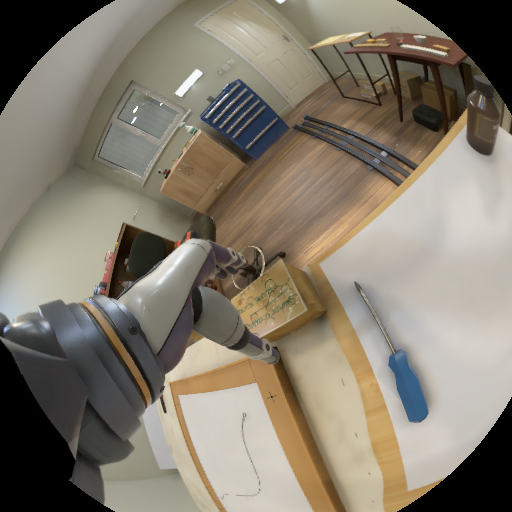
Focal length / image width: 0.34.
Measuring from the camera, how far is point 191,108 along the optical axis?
5.555ft

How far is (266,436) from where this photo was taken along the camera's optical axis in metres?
0.17

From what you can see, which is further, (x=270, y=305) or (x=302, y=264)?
(x=302, y=264)

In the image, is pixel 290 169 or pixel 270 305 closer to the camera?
pixel 270 305

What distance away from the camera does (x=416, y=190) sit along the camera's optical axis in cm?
15.8

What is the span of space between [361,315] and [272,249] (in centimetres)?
136.2

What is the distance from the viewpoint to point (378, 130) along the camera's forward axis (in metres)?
1.03

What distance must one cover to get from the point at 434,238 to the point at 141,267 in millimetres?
1214

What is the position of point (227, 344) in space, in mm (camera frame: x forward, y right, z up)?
(107, -19, -60)

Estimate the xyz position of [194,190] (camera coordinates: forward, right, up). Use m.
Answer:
(2.258, -0.865, 0.922)

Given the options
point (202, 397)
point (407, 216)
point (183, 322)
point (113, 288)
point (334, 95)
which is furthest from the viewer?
point (334, 95)

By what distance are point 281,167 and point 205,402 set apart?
203.4 cm

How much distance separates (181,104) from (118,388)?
2778 mm

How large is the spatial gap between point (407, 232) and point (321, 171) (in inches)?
58.50

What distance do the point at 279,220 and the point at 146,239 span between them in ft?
3.68

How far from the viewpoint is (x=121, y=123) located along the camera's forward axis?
57.22 inches

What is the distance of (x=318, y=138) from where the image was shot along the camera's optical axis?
151.1 centimetres

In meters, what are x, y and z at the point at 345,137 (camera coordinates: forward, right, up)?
(1.249, 0.846, 1.120)

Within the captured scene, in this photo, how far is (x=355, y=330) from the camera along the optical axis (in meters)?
0.18

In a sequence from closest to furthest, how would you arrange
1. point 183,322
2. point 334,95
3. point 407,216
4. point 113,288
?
point 183,322 < point 407,216 < point 113,288 < point 334,95

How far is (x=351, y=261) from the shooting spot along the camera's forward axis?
209 millimetres

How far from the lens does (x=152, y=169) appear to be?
2161 millimetres

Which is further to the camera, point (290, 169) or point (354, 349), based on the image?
point (290, 169)
